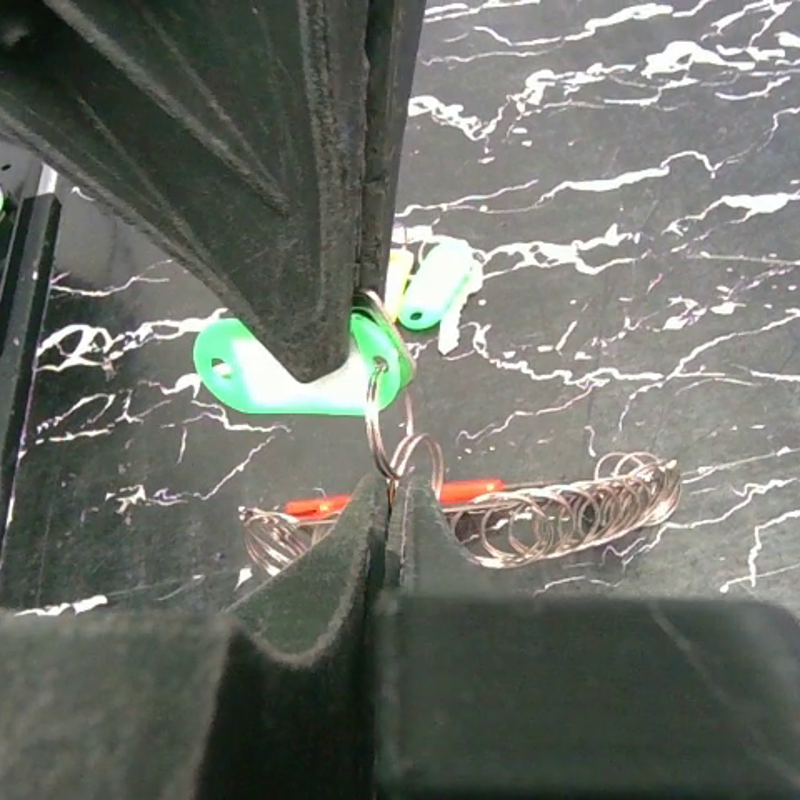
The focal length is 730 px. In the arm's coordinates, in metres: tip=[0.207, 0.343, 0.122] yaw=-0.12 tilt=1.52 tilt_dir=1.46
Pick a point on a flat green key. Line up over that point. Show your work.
Flat green key: at (240, 370)
Where the gripper would land: (448, 657)
Error right in the image ≈ -0.031 m
Error up in the image ≈ 0.021 m
Image right, in the arm's axes = (cos(yaw), sin(yaw)) = (cos(-0.12), sin(-0.12)) = (0.993, -0.120)
Image up, in the arm's axes = (-sin(yaw), cos(yaw)) = (0.120, 0.993)
Move = error right × image right + error up × image up = -0.031 × (0.993, -0.120) + 0.021 × (0.120, 0.993) = (-0.028, 0.025) m
Target = tip + move = (0.207, 0.343) + (-0.028, 0.025) = (0.179, 0.368) m
Length of the move = √((-0.028)² + 0.025²) = 0.038 m
Already lined up (within 0.02 m)? 0.038 ≥ 0.02, so no
